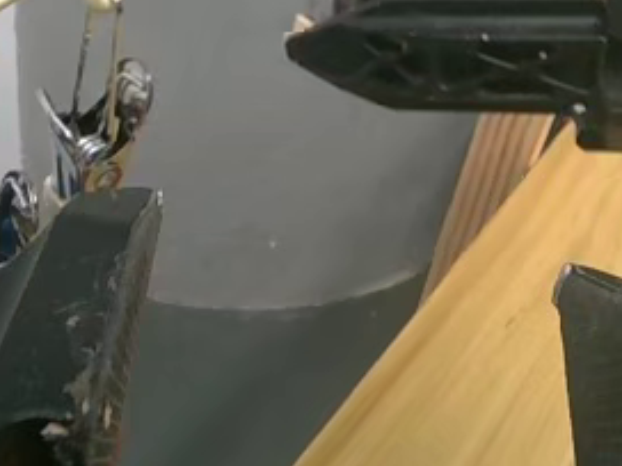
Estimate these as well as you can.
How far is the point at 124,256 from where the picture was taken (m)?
about 0.080 m

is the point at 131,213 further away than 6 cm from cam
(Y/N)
Y

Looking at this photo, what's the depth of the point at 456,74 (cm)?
about 20.6 cm

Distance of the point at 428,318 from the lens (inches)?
about 18.2 in

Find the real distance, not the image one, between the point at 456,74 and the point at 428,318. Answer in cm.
about 27.1 cm

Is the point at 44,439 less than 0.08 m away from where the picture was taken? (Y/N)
Y

